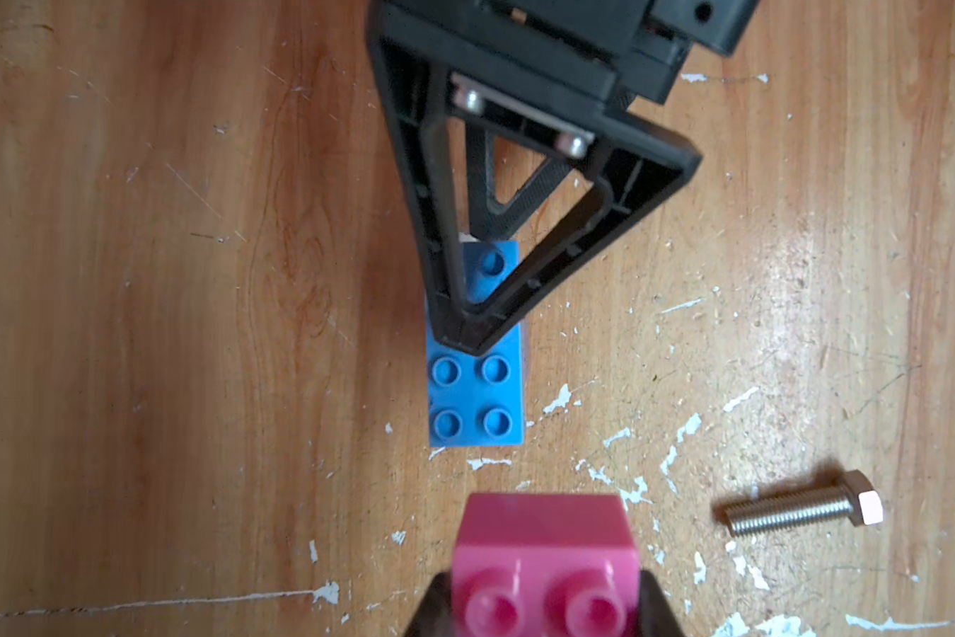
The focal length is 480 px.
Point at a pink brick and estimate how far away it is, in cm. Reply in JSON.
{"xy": [545, 553], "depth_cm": 7.6}
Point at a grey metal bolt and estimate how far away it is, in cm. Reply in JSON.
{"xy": [852, 500], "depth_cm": 21.6}
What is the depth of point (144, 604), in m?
0.237
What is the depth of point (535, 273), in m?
0.138
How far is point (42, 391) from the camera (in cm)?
23.8
